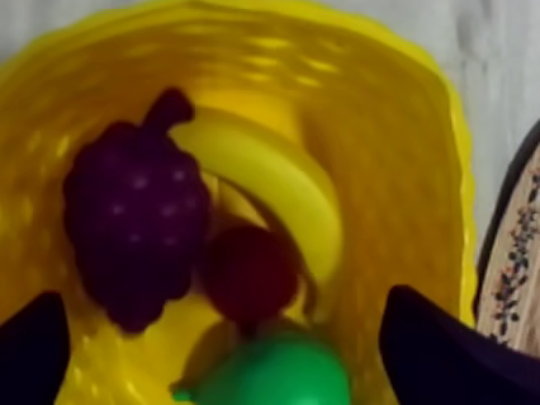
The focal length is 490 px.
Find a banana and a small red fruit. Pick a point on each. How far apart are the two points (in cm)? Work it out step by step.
Banana: pixel (287, 188), depth ≈ 24.3 cm
Small red fruit: pixel (252, 273), depth ≈ 23.6 cm
Gap in the image plane ≈ 4.5 cm
Depth gap = 24.3 − 23.6 = 0.7 cm
Straight-line distance = √(gap in the image plane² + depth gap²) = √(4.5² + 0.7²) = 4.6 cm
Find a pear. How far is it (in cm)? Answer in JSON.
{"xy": [278, 371], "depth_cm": 22.0}
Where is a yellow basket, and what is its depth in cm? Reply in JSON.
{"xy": [403, 131], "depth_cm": 19.4}
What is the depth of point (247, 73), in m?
0.225
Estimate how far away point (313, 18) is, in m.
0.172
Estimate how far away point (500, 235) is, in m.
0.265
